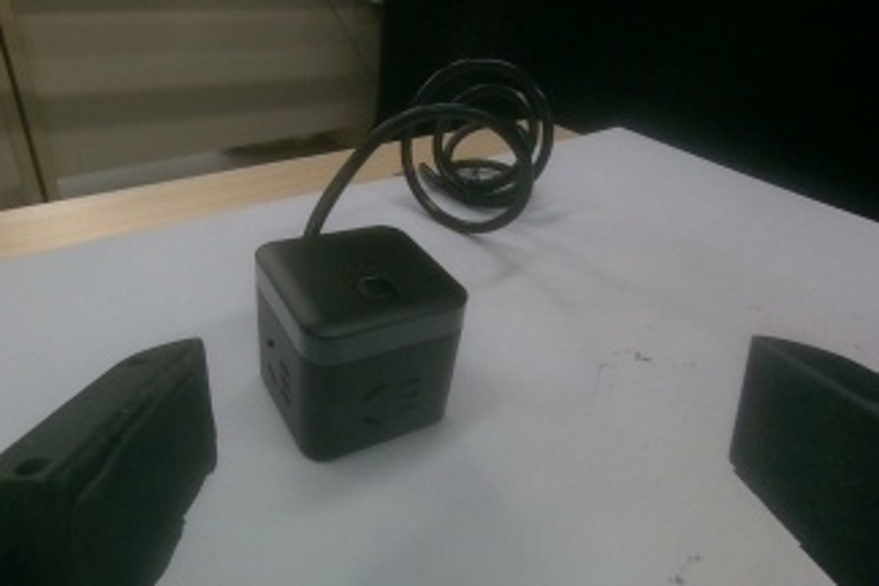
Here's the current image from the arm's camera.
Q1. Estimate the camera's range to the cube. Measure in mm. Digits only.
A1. 180

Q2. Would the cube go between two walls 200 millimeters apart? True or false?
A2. True.

